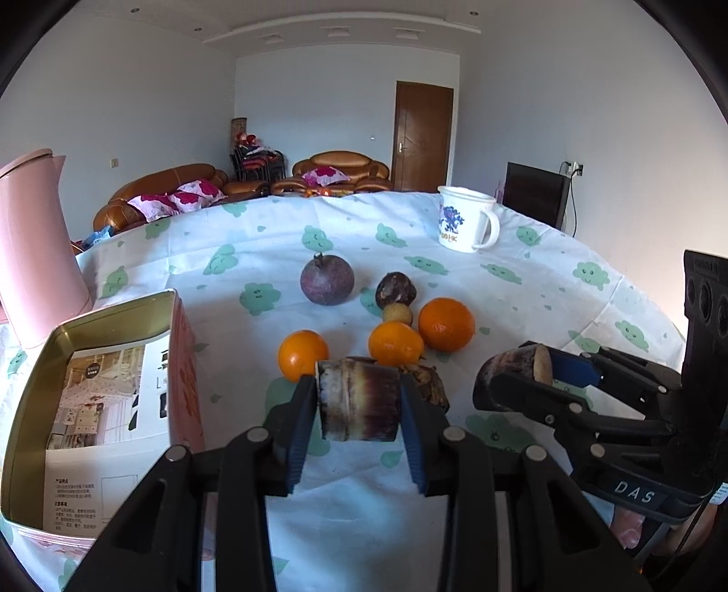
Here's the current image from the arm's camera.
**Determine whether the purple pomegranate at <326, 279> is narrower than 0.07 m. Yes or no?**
yes

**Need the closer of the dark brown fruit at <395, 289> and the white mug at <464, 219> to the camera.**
The dark brown fruit is closest.

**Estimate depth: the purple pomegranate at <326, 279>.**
Somewhere near 9.8 in.

